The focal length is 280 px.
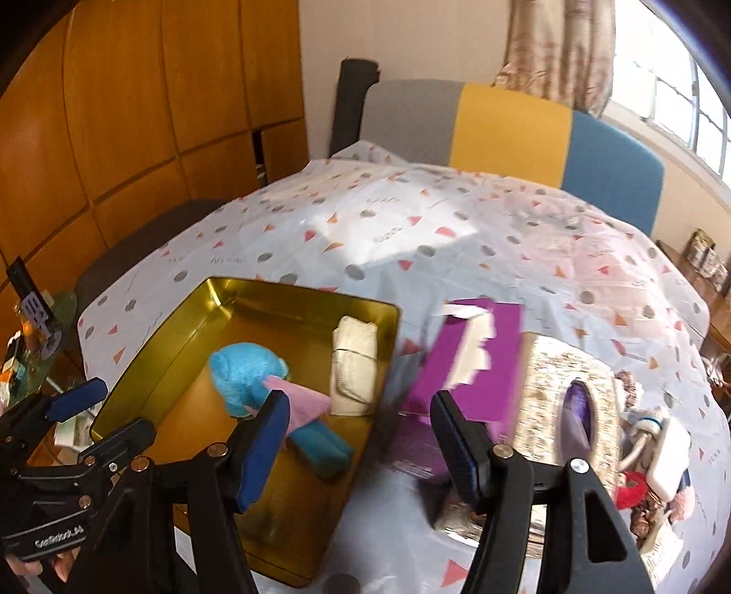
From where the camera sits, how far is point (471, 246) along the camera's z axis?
19.17 inches

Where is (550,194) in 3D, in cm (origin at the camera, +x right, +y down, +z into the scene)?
(56.5, -37.1, 62.9)

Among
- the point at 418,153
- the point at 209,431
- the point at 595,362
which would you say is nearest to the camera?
the point at 595,362

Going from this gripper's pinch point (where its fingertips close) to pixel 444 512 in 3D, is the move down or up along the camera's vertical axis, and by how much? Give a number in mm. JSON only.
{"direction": "down", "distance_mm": 115}

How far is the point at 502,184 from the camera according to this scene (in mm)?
710

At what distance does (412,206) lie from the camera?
54.1cm

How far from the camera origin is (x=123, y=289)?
0.455 meters

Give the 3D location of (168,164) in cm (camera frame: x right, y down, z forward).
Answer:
(-72.6, -59.0, 76.5)

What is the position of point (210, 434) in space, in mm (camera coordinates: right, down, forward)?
(-157, 121, 249)

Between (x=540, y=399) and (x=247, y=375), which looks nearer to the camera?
(x=540, y=399)

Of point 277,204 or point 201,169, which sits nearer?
point 277,204

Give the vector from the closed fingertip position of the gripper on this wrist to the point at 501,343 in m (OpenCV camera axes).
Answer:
(0.085, -0.022, 0.026)

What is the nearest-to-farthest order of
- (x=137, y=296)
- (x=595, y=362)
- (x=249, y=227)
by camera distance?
(x=595, y=362)
(x=137, y=296)
(x=249, y=227)

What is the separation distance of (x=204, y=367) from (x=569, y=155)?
1.043 m

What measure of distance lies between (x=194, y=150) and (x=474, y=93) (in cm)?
105.9

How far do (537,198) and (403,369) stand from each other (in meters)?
0.695

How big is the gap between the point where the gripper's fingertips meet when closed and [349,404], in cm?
13.8

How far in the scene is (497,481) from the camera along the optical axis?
2.50 inches

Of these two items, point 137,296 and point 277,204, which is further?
point 277,204

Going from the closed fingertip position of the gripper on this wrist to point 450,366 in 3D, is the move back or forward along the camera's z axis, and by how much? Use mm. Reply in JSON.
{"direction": "forward", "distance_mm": 27}

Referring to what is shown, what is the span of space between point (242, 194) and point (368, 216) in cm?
93.3

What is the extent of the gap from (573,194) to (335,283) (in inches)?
31.71

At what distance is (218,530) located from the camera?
0.043 m

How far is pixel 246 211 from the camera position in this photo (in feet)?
2.127

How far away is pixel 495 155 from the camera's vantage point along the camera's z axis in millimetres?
712

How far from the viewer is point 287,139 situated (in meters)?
1.213

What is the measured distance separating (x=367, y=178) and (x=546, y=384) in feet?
2.339
